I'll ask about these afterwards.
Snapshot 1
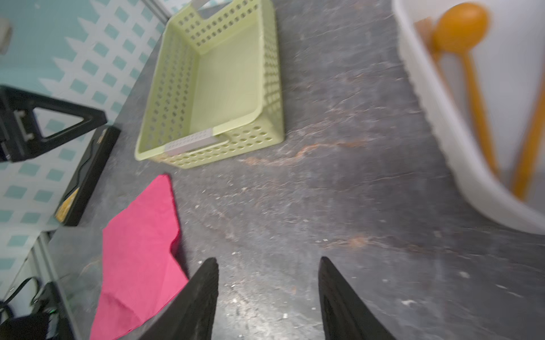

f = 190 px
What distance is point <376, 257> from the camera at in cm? 17.8cm.
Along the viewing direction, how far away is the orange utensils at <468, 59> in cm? 19.0cm.
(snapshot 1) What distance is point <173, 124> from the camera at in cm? 34.6cm.
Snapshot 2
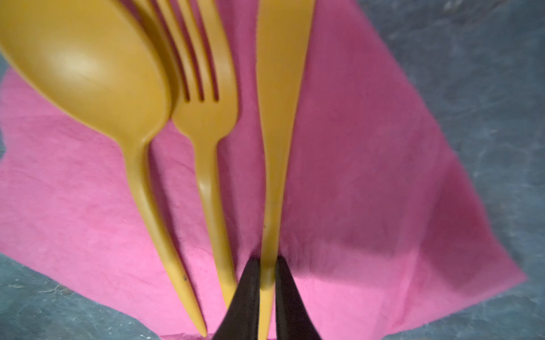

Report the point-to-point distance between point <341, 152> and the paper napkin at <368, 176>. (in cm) 1.4cm.
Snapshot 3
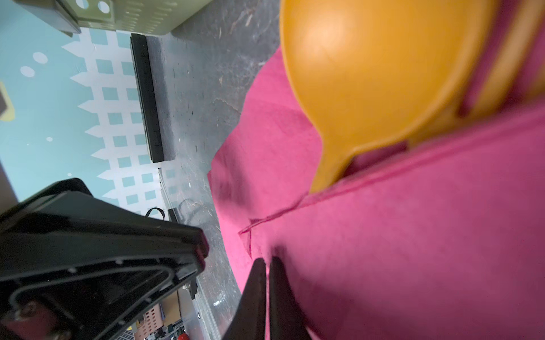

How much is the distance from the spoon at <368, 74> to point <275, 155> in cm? 4.5cm.
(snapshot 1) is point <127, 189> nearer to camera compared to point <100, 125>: No.
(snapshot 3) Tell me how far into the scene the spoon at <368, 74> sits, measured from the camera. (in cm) 4.0cm.
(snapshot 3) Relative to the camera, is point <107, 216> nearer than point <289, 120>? No.
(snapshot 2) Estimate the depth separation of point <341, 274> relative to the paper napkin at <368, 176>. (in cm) 2.3cm.
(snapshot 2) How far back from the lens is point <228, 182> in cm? 7.3cm.
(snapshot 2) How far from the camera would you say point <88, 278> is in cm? 11.4cm.
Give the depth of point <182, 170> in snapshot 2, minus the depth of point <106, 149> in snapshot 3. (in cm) -45.5cm.
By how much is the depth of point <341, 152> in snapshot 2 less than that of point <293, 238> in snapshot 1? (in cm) 15.4cm.
